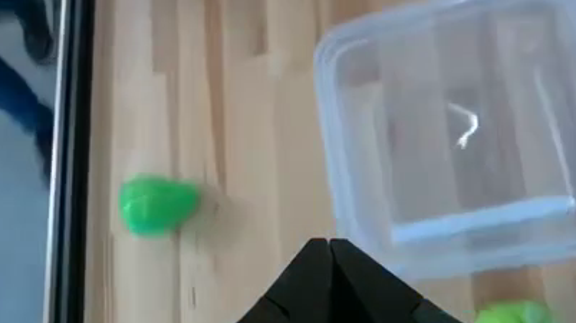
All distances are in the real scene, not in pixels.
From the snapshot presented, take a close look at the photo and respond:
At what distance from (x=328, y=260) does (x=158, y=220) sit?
303 mm

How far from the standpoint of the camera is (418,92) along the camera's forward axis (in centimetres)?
36.2

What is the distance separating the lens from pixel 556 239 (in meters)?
0.30

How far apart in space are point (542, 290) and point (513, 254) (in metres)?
0.06

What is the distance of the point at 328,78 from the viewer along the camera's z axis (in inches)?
12.84

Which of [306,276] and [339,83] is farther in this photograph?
[339,83]

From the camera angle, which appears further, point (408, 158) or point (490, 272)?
point (408, 158)

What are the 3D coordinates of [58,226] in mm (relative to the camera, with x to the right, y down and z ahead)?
(-209, 59, 423)

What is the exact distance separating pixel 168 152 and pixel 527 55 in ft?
0.99

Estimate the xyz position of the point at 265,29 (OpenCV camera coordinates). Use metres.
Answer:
(-0.020, -0.118, 0.422)

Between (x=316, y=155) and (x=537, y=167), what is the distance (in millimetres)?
161

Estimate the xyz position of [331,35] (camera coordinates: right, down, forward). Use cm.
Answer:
(3.0, -8.6, 32.2)

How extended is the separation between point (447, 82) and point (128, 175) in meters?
0.29

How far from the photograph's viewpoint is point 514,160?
1.065 ft

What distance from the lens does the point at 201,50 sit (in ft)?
1.44

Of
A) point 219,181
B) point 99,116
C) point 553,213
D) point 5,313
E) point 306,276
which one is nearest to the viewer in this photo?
point 306,276

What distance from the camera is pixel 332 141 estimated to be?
1.036ft

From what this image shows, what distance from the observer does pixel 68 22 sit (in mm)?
483

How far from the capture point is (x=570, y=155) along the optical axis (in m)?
0.31

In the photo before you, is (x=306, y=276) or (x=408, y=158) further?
(x=408, y=158)

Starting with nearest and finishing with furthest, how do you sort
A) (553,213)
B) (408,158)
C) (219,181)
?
(553,213) < (408,158) < (219,181)

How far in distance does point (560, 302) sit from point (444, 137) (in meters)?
0.14

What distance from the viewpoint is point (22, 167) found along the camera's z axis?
1679mm
